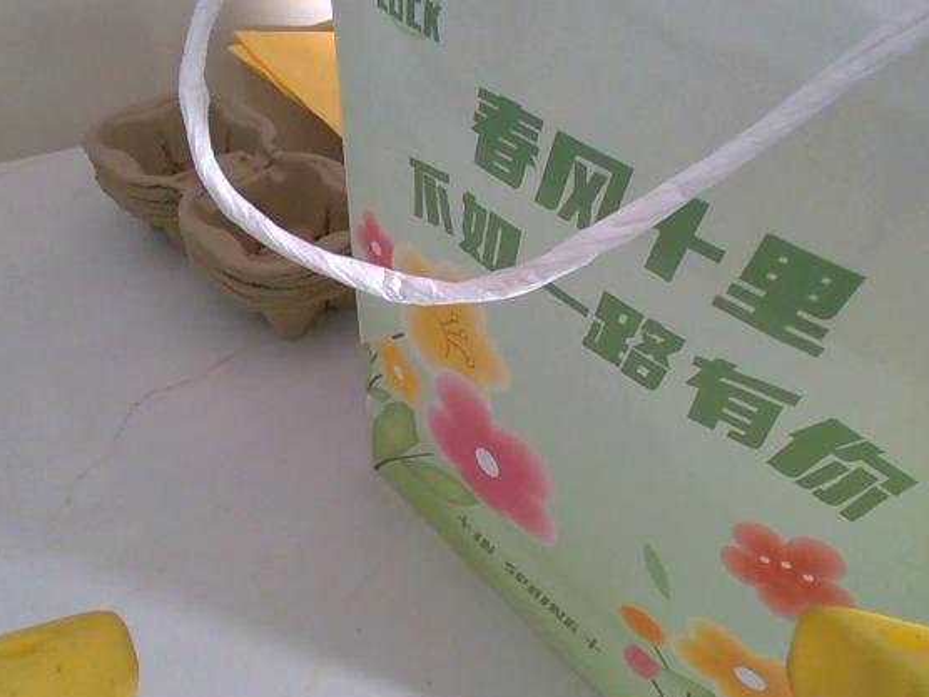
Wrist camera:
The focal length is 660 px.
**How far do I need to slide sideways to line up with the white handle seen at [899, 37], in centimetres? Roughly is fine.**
5 centimetres to the right.

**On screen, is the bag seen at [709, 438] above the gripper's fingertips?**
Yes.

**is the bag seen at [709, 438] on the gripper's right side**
Yes.

